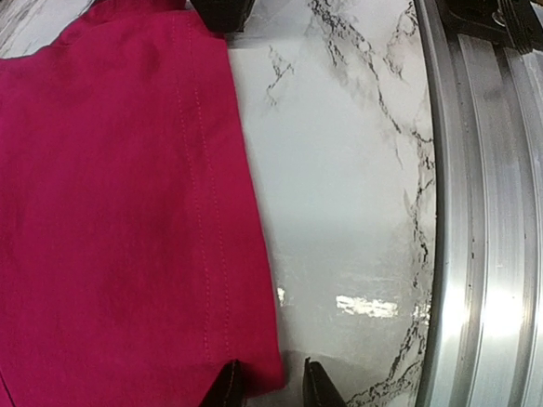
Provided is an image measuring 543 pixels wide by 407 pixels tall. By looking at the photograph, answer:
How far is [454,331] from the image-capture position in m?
0.092

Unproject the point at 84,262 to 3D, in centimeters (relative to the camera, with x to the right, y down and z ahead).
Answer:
(-7.3, 2.2, 10.5)

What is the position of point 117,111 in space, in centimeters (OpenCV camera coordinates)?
(-6.7, -4.0, 12.2)

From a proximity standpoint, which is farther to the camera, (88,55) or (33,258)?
(88,55)

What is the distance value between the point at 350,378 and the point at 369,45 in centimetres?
13.6

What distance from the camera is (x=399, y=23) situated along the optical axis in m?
0.129

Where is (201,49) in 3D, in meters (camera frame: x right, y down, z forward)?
(-0.031, -0.070, 0.128)

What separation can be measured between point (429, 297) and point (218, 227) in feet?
0.256

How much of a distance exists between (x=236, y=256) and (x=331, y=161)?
0.048 meters

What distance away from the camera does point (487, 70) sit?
118mm

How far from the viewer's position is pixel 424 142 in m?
0.111

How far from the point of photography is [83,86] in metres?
0.129

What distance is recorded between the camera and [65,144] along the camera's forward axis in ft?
0.399

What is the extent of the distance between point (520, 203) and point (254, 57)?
131mm

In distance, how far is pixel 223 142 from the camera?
11.8cm

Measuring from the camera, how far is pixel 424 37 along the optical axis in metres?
0.125

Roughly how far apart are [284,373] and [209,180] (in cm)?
7.3

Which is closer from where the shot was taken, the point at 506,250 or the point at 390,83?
the point at 506,250

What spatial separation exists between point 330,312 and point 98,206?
0.315 ft

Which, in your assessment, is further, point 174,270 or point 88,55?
point 88,55

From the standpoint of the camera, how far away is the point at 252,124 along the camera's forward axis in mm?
122
